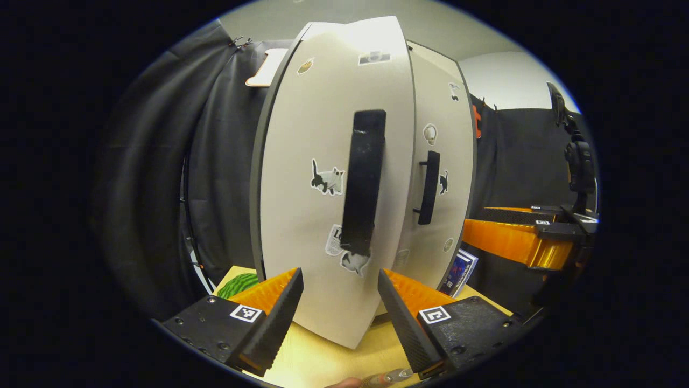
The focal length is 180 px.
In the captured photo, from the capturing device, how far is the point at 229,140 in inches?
21.18

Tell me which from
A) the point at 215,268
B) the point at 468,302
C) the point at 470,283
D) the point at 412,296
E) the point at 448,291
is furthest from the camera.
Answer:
the point at 470,283

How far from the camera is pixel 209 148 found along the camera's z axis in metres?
0.499

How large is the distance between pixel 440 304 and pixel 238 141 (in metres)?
0.746

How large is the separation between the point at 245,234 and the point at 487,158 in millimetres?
1238

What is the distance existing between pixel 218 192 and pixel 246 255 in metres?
0.344

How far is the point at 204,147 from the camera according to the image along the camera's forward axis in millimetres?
484

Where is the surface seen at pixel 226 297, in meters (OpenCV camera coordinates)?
(-0.357, 0.345, 0.343)

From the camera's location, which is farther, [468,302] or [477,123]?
[477,123]

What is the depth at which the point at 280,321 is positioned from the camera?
0.215 ft

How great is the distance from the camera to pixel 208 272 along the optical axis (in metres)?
0.577

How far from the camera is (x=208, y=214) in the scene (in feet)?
1.782

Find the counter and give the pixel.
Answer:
(323, 361)

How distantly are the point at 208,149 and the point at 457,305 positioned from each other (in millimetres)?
792

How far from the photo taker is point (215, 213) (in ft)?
1.862

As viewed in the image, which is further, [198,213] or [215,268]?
[215,268]

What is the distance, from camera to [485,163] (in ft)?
2.134

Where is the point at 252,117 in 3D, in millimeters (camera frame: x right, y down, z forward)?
(-368, -363, 546)
